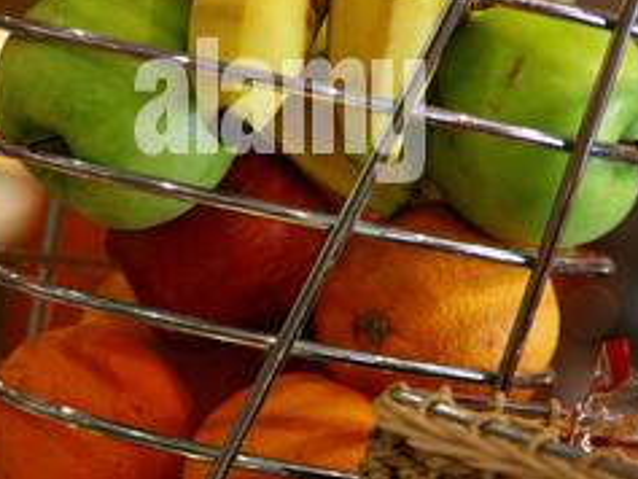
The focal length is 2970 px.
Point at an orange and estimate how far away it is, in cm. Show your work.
Position in the image: (429, 305)
Endpoints: (321, 297), (558, 313)
Span in pixels = √((558 − 321)² + (313 − 297)²) = 238 px
Real span ≈ 7.6 cm
Distance = focal length × real span / span in pixels = 2970 × 7.6 / 238 = 94.8 cm
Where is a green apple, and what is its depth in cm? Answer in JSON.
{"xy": [109, 98], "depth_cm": 93.0}
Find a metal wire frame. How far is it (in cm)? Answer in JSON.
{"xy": [359, 192], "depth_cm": 89.5}
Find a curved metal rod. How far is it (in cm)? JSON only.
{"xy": [353, 213], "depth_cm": 89.7}
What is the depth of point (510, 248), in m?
0.944
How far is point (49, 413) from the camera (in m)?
0.944
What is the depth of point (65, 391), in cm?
95.9
